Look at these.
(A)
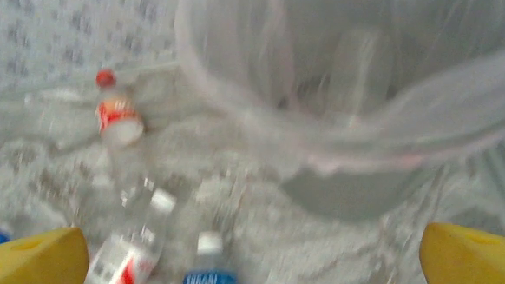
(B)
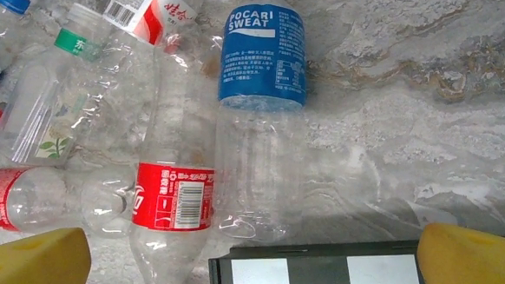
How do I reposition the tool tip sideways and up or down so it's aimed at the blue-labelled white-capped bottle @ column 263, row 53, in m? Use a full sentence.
To line the gripper up with the blue-labelled white-capped bottle @ column 263, row 53, it should move 0.009 metres to the right and 0.010 metres up.
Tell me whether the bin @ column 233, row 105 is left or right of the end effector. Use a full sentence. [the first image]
To line up with the bin @ column 233, row 105, the gripper must shift left.
